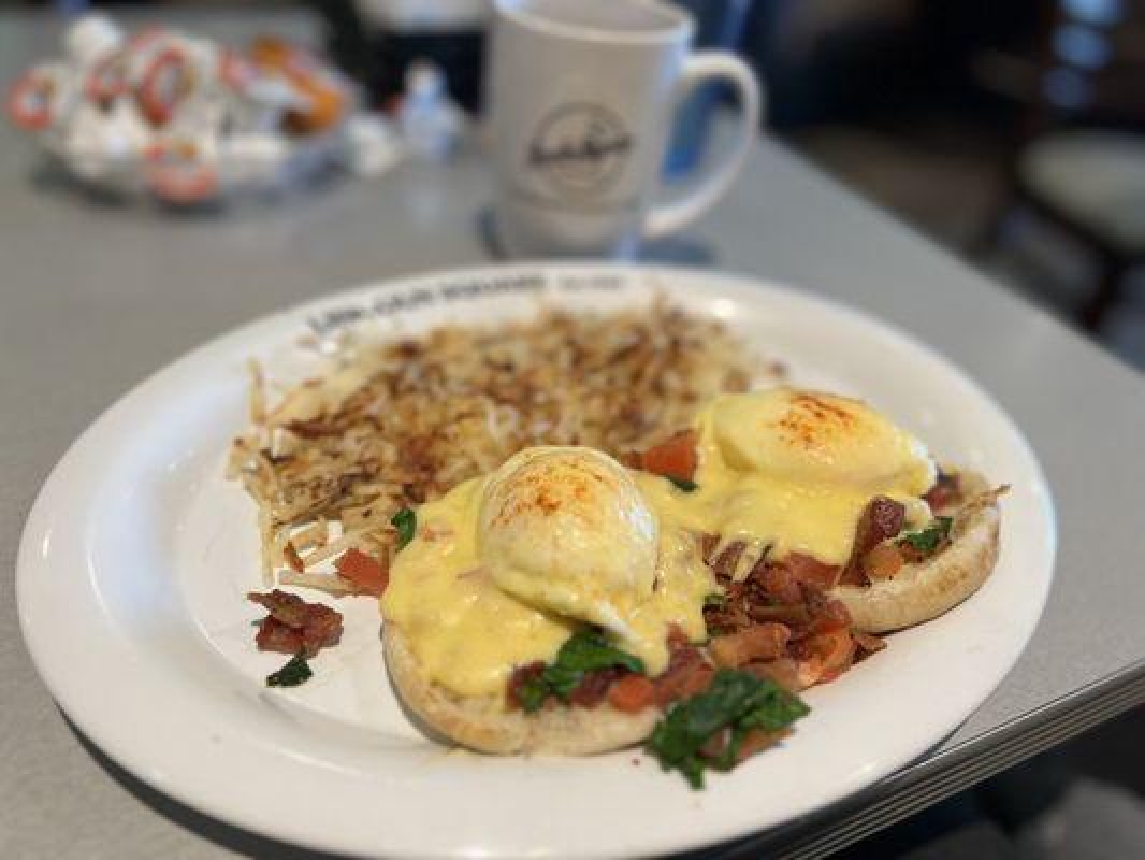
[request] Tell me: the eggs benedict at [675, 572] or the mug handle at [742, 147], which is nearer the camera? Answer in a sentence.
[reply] Out of the eggs benedict at [675, 572] and the mug handle at [742, 147], closest to the camera is the eggs benedict.
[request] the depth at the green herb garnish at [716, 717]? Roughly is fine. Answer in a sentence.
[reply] Along the camera's viewing axis, the green herb garnish at [716, 717] is 39 cm out.
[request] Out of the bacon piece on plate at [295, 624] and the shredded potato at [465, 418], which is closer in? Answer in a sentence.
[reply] Of the shredded potato at [465, 418] and the bacon piece on plate at [295, 624], the one nearer the lens is the bacon piece on plate.
